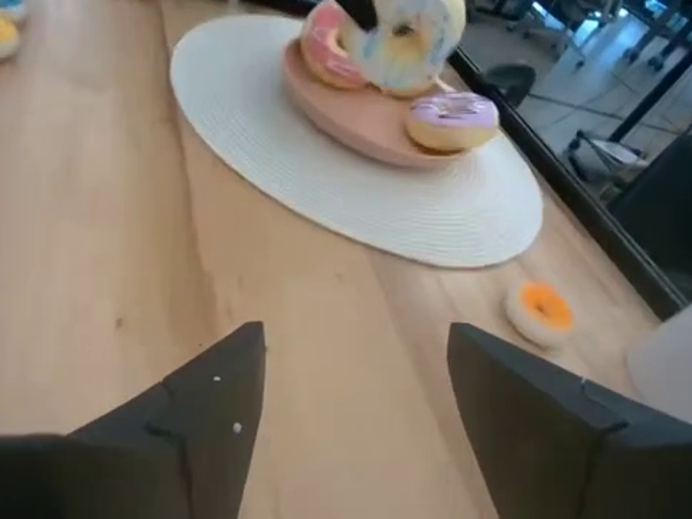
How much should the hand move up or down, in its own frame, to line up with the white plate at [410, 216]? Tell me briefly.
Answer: Move 3.7cm down.
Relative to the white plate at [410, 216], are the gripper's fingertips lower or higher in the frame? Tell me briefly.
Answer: In the frame, the gripper's fingertips appear lower than the white plate at [410, 216].
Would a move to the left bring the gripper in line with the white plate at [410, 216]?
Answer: No.
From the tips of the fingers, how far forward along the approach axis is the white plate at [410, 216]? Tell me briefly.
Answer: 25.4cm more.
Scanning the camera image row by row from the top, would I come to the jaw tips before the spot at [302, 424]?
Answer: Yes.
